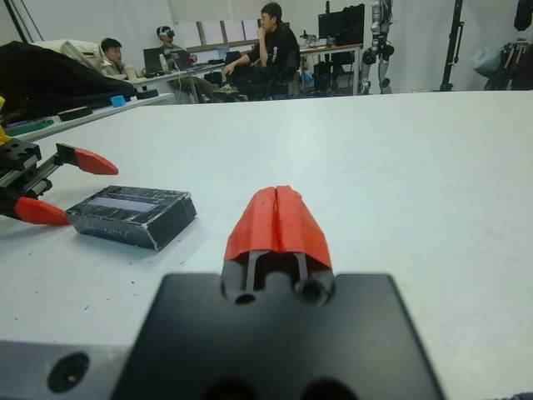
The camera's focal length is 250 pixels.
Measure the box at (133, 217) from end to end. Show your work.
Physical size ~ 12.1 cm
Edge pixels: (66, 212), (190, 222)
Size in the image = sqrt((190 - 66)**2 + (222 - 212)**2) = 124 px
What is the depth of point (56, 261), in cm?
21.1
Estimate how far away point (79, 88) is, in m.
0.997
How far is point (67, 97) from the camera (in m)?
0.982
